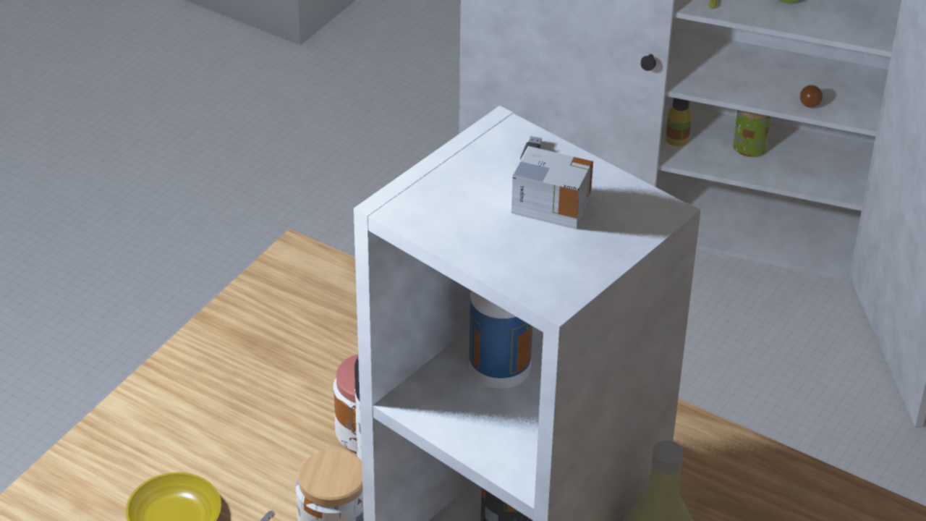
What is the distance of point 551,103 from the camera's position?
3.538 meters

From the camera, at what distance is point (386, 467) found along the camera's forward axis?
210.7 cm

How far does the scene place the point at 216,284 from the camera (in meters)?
3.579

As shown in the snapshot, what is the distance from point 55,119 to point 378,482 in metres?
2.042

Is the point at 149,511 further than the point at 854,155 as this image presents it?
No

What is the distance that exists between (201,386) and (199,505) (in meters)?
0.199

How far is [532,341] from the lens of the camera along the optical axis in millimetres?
2099

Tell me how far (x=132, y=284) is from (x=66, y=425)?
36.4cm

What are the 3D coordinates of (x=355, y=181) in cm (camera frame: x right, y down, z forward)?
(-20.8, -15.2, 380.7)

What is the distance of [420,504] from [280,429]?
0.811ft

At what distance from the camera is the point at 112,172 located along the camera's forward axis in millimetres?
3820

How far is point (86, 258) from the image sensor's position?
3.629 metres

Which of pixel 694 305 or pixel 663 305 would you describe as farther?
pixel 694 305

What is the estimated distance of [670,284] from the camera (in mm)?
1891

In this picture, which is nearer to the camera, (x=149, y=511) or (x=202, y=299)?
(x=149, y=511)

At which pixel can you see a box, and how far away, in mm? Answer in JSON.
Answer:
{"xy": [552, 187], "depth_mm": 1822}

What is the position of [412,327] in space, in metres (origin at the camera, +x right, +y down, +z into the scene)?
(-0.052, 0.069, 2.017)

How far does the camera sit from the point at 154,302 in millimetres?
3542
